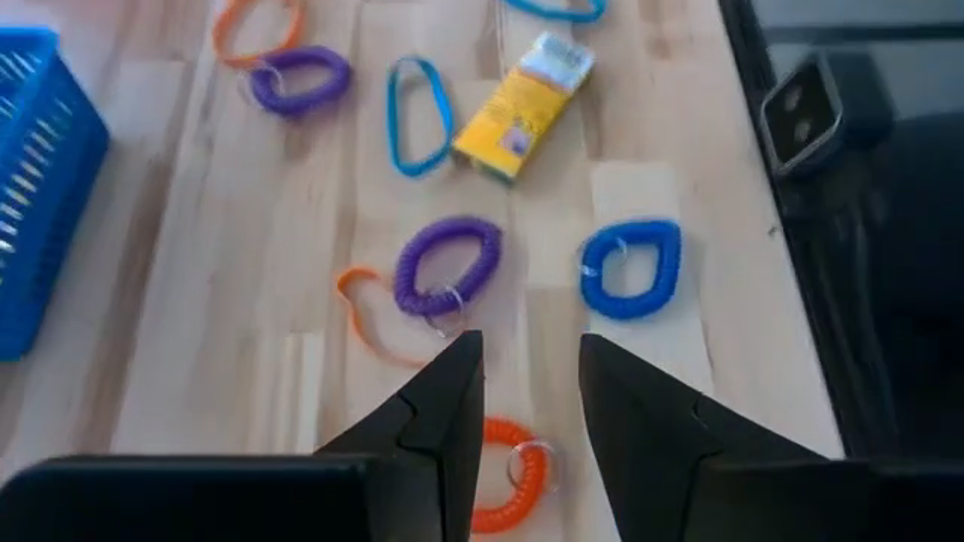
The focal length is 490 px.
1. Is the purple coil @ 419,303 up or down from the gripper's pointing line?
Down.
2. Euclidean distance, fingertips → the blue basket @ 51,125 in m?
0.248 metres.
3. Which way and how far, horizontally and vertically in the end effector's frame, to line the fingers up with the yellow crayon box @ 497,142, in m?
Left by 0.004 metres, then up by 0.034 metres.
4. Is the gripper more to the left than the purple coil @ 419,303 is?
No.
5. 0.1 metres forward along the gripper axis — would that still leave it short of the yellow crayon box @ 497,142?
Yes.
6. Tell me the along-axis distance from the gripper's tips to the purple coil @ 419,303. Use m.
0.102 metres.
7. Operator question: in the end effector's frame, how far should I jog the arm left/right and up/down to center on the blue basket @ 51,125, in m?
Left by 0.206 metres, then up by 0.044 metres.
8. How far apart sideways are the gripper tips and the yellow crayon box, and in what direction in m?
Left by 0.004 metres.
